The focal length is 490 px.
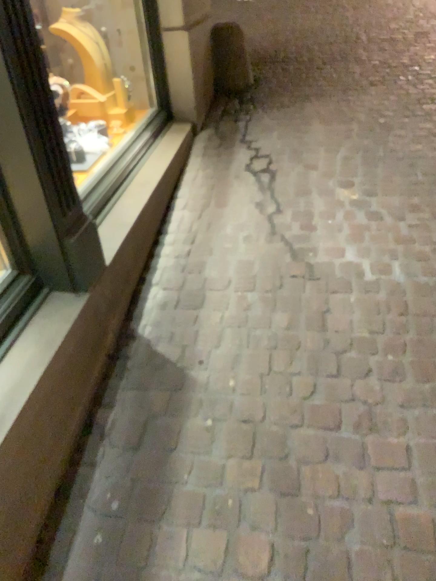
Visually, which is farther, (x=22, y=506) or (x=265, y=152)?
(x=265, y=152)

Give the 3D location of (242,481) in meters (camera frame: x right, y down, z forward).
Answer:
(0.07, 0.53, 1.31)

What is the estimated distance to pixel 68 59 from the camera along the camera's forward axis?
3055 millimetres

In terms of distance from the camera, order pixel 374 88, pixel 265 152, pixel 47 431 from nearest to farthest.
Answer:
1. pixel 47 431
2. pixel 265 152
3. pixel 374 88

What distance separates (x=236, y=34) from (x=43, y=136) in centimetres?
278

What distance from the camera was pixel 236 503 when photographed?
1.26m

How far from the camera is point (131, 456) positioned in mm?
1405

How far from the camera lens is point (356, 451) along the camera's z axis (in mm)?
1354

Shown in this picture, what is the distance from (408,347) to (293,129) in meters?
1.95

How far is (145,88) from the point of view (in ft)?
9.90

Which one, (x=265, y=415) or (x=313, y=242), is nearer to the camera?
(x=265, y=415)

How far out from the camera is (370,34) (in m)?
4.75

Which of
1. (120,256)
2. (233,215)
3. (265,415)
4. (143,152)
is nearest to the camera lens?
(265,415)

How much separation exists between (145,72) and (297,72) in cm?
159

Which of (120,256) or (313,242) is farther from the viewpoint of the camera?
(313,242)

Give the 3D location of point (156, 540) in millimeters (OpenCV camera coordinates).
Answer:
(-149, 634, 1214)

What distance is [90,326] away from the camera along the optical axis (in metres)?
1.58

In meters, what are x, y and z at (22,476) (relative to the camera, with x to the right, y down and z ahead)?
(-0.48, 0.47, 1.20)

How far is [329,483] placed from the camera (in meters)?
1.29

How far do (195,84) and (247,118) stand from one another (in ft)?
1.51

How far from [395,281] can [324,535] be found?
1.04 m

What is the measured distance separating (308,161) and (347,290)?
116 centimetres

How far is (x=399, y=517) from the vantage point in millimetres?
1207
